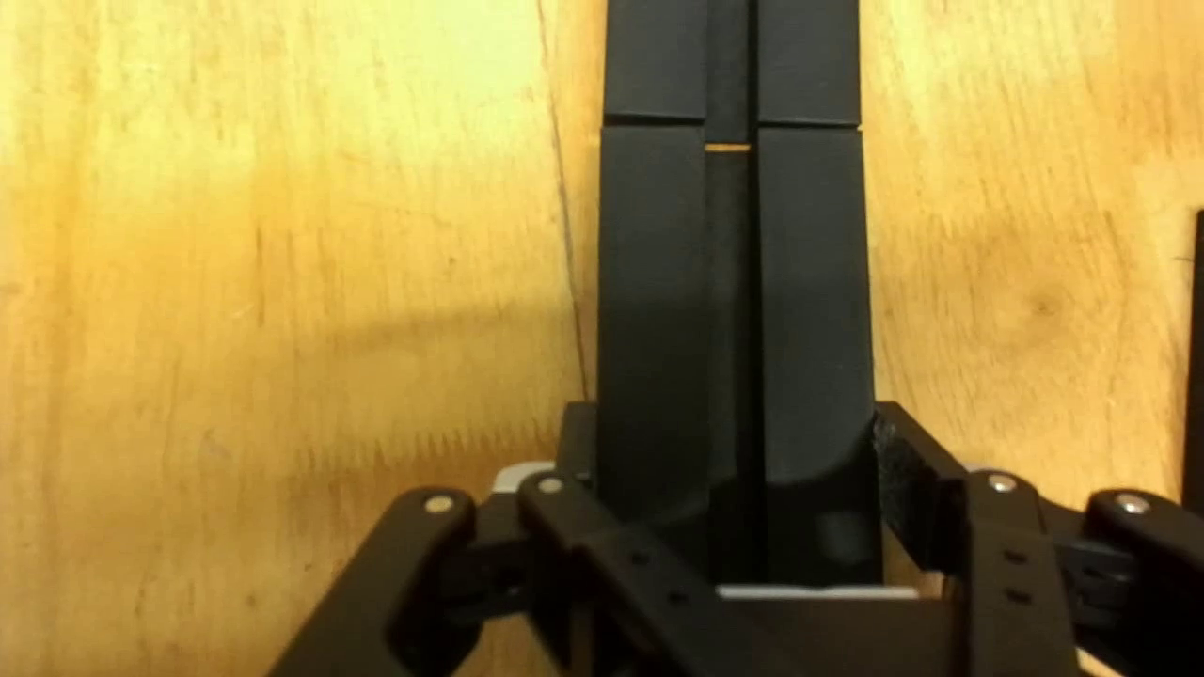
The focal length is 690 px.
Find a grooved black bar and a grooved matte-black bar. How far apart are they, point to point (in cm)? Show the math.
Grooved black bar: at (654, 29), depth ~ 17.1 cm
Grooved matte-black bar: at (809, 67), depth ~ 17.0 cm
Difference in the image plane ~ 3.9 cm
Depth difference = 17.1 - 17.0 = 0.1 cm
Total distance = sqrt(difference in the image plane**2 + depth difference**2) = sqrt(3.9**2 + 0.1**2) = 3.9 cm
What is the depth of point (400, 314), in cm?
17.3
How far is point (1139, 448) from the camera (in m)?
0.174
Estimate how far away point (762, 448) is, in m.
0.155
